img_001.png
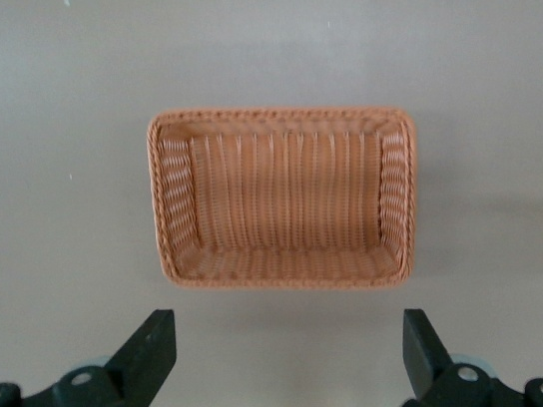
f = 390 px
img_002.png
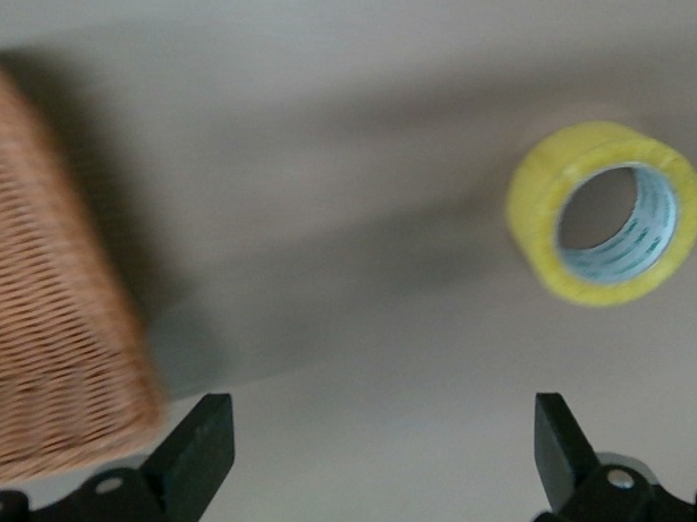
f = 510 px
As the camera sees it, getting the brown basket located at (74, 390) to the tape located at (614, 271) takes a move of 0.348 meters to the right, 0.074 meters up and 0.016 meters forward.
